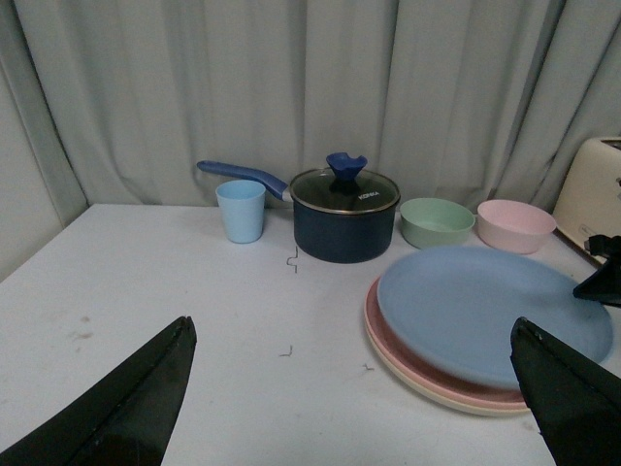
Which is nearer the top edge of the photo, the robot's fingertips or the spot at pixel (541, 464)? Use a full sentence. The robot's fingertips are closer to the top edge than the spot at pixel (541, 464).
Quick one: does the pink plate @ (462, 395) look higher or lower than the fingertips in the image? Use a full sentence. The pink plate @ (462, 395) is lower in the image.
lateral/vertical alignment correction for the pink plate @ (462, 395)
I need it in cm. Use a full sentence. To center the pink plate @ (462, 395) on the tool axis, the gripper moves 12.8 centimeters right and 22.6 centimeters down.
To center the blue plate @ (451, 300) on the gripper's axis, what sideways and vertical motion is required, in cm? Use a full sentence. To center the blue plate @ (451, 300) on the tool axis, the gripper moves 15.9 centimeters right and 22.3 centimeters down.
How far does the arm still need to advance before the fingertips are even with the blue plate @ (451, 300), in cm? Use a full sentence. In the pointing direction, the distance still to close between the jaws and the blue plate @ (451, 300) is 28.2 centimeters.
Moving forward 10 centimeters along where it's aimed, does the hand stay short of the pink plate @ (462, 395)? yes
